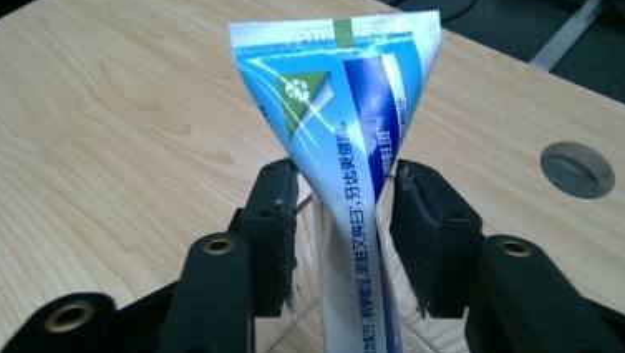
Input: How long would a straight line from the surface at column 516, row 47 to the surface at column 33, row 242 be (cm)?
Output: approx 145.1cm
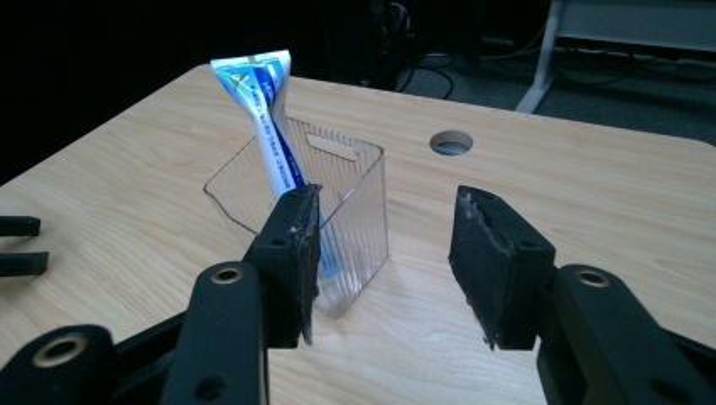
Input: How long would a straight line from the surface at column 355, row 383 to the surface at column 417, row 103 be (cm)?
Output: approx 36.6cm
